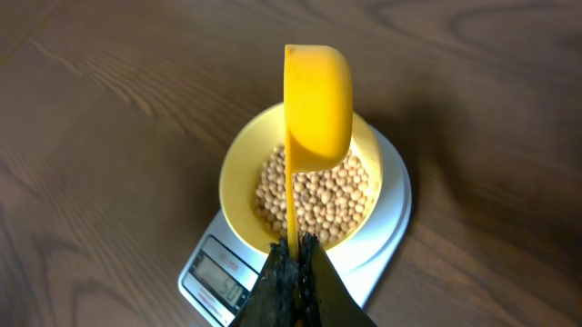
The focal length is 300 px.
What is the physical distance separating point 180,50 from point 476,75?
39.1 cm

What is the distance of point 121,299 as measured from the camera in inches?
12.21

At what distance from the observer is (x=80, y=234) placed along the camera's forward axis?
0.365 metres

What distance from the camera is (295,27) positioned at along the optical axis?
38.4cm

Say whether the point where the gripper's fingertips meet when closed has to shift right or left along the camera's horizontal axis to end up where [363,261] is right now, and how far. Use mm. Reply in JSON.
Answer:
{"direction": "right", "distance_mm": 55}

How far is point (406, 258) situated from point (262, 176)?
0.446 ft

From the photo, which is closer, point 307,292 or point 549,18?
point 307,292

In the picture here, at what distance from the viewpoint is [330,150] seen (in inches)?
4.72

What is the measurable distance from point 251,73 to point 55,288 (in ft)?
1.149

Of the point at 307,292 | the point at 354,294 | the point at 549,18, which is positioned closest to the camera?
the point at 307,292

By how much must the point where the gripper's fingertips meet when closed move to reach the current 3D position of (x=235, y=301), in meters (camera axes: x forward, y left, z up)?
(0.157, 0.045, -0.085)

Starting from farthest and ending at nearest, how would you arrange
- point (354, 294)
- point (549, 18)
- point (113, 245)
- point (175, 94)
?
point (175, 94) → point (113, 245) → point (549, 18) → point (354, 294)

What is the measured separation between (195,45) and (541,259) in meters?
0.463

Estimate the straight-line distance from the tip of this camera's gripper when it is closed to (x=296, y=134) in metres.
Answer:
0.051

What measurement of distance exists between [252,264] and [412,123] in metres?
0.197

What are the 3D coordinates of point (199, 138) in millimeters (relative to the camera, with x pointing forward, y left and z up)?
(363, 109, 29)

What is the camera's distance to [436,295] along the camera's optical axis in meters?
0.221

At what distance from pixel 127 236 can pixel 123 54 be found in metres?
0.325

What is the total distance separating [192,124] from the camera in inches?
14.80

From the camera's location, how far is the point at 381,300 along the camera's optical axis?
0.232 meters

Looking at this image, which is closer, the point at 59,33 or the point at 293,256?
the point at 293,256

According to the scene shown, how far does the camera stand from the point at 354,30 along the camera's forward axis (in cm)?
35.0

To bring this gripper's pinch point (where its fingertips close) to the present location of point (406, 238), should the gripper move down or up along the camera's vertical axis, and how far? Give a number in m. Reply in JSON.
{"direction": "down", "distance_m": 0.029}

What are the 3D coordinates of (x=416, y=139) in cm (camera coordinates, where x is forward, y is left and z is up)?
(27.3, -11.9, 2.1)

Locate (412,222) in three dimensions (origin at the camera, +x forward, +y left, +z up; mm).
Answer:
(247, -104, -51)

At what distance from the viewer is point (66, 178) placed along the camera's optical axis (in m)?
0.416
